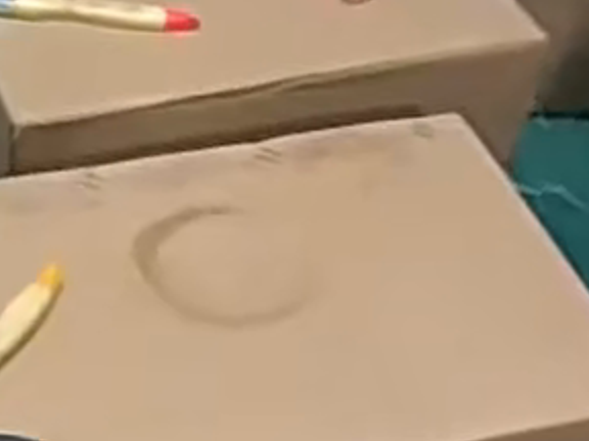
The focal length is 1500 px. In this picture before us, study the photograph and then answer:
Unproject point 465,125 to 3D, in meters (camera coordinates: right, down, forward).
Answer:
(0.099, -0.055, 0.888)

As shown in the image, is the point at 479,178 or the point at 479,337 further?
the point at 479,178

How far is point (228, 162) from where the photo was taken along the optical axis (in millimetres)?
837

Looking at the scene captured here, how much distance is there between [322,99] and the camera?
0.903 meters

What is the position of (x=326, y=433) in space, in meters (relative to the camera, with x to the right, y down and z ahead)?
(0.015, 0.100, 0.703)

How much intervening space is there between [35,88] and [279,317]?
238mm

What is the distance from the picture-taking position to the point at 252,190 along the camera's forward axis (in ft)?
2.682

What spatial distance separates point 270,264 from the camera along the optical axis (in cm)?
77.9

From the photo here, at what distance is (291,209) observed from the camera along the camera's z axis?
0.807 metres

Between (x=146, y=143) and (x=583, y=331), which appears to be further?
(x=146, y=143)

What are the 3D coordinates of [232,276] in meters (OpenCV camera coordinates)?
(-0.032, 0.029, 0.771)

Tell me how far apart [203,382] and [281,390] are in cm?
3.8

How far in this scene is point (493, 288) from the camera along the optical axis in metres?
0.763

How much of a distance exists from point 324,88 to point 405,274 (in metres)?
0.175

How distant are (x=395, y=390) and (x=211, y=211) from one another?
153 mm

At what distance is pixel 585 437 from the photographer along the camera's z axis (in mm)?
720

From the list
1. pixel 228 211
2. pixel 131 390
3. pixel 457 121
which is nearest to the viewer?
pixel 131 390

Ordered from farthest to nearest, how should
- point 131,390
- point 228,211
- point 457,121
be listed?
point 457,121 > point 228,211 > point 131,390

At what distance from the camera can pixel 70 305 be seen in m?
0.741

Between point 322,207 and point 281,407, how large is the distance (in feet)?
0.449

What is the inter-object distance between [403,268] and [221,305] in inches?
3.78

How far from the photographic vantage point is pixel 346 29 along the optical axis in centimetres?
93.6
